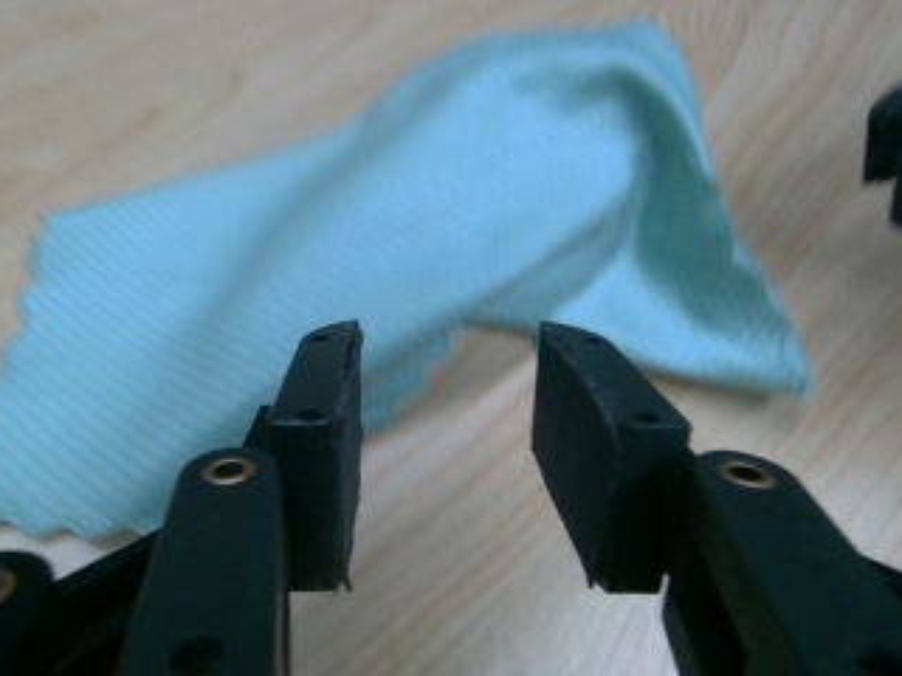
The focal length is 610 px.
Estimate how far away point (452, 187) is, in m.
0.158
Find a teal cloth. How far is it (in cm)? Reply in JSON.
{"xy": [398, 240], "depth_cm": 15.5}
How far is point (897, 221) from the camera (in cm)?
14.2
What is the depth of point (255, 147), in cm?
20.0
